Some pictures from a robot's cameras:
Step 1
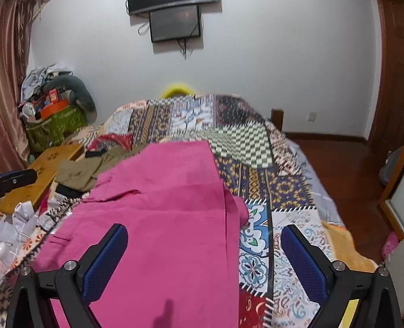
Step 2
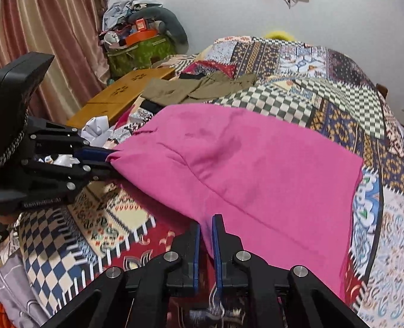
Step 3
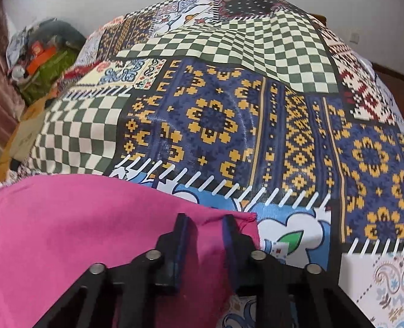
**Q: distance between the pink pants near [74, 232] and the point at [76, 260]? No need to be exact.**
0.02 m

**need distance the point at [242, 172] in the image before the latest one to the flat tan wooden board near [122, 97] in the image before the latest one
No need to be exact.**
0.69 m

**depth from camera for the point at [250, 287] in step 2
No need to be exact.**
0.06 m

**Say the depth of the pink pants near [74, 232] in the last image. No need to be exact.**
0.09 m

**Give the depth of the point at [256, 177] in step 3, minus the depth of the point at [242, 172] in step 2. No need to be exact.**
-0.04 m

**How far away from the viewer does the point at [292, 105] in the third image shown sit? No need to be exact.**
0.15 m

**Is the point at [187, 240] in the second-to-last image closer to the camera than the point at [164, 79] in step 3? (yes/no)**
Yes

